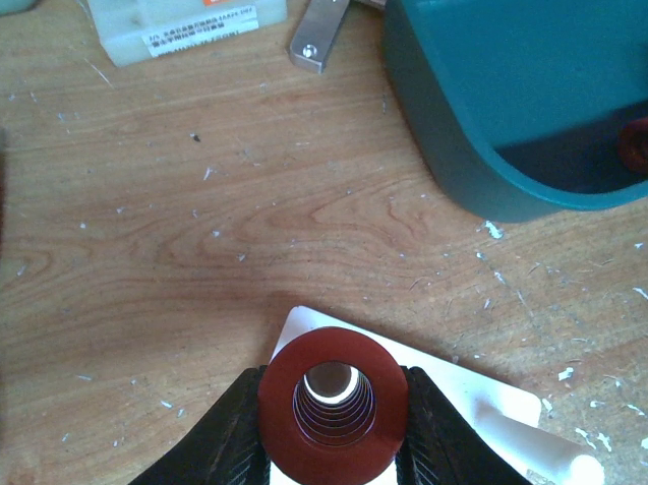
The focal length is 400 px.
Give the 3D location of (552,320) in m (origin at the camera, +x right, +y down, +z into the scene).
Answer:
(0.116, 0.040, 0.197)

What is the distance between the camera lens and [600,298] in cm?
20.1

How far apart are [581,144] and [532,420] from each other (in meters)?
0.15

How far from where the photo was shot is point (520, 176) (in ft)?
0.47

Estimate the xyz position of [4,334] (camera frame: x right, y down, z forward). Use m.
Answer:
(-0.145, 0.042, 0.180)

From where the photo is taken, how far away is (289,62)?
22.1cm

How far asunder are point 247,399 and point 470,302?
0.495ft

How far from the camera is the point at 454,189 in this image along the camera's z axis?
19.0 centimetres

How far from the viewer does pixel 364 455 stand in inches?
3.06

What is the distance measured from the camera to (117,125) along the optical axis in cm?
20.6

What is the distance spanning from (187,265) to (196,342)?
36mm

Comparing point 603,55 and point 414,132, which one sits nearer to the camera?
point 414,132

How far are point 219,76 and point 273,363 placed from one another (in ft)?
0.60

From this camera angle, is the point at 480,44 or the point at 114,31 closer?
the point at 114,31

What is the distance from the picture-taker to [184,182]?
20.2cm

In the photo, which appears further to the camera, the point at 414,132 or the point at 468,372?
the point at 414,132

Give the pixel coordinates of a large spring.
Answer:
(304, 389)

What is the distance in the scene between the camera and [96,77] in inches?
8.32
